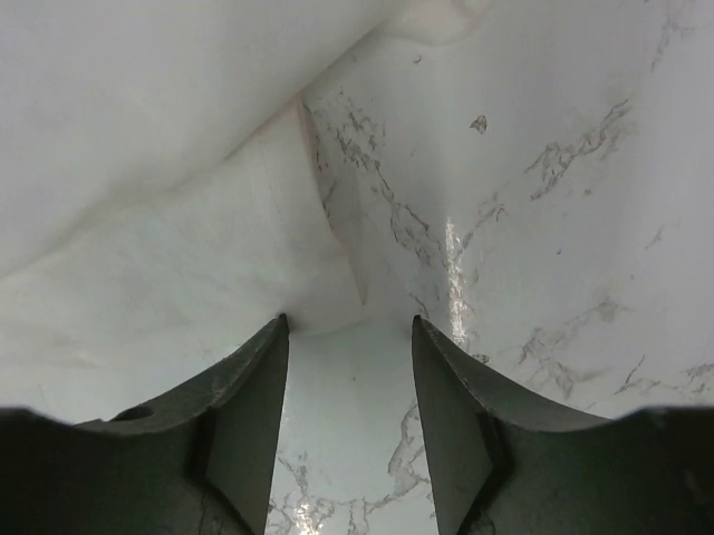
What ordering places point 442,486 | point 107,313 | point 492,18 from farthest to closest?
1. point 107,313
2. point 492,18
3. point 442,486

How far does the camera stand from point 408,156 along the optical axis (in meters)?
0.14

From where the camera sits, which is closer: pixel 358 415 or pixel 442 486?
pixel 442 486

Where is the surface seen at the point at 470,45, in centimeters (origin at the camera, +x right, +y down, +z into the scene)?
(3.5, -6.8, 13.2)

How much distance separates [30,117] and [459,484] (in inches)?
6.55

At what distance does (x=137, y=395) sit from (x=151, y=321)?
0.03 metres

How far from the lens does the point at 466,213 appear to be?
0.469ft

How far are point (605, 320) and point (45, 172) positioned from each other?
197mm

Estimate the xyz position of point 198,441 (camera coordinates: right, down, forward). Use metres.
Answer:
(-0.023, 0.025, 0.063)

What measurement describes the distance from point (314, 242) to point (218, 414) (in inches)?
3.20

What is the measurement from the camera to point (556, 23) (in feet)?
0.43

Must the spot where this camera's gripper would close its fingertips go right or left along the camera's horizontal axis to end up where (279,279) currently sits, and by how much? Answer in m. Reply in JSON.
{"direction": "left", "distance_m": 0.024}

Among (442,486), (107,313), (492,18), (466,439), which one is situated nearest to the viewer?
(466,439)

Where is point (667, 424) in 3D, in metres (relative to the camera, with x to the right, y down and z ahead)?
(0.024, 0.012, 0.034)

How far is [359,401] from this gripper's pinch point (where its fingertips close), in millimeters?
30

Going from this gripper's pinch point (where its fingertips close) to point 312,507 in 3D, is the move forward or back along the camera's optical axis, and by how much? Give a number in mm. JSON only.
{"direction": "forward", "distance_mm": 21}

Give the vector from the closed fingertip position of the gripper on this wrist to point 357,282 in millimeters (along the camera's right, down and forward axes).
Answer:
(3, -16, 1)

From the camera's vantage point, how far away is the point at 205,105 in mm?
137

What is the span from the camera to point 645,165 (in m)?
0.14

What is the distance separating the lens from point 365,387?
0.518 ft

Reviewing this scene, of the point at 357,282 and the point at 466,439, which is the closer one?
the point at 466,439

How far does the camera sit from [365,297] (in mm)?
151

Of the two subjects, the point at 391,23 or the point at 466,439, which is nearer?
the point at 466,439

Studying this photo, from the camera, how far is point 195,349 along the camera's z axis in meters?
0.16

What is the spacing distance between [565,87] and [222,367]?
5.05 inches

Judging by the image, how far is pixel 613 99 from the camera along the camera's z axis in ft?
0.44

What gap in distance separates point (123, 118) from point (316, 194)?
0.07m
